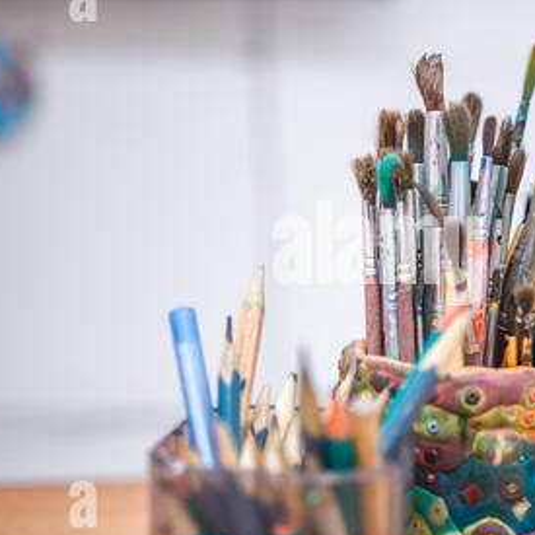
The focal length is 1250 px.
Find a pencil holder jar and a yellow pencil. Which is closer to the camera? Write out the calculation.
Pencil holder jar: pixel (273, 502), depth ≈ 41.4 cm
Yellow pencil: pixel (249, 339), depth ≈ 47.9 cm
Comparison: 41.4 < 47.9
Closer: pencil holder jar
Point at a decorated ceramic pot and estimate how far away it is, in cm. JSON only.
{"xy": [493, 452], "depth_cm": 48.1}
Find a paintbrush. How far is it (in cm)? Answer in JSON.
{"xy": [432, 170], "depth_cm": 52.2}
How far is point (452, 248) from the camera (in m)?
0.495
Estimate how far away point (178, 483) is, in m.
0.424
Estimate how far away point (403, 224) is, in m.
0.507
